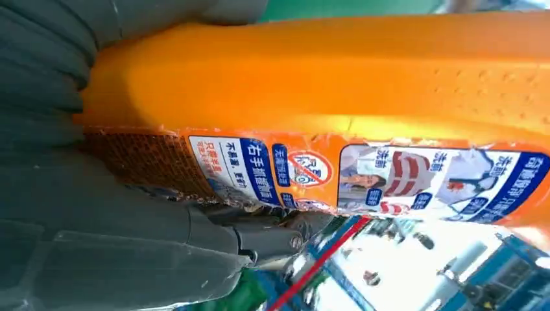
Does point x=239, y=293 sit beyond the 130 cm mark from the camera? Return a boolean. true
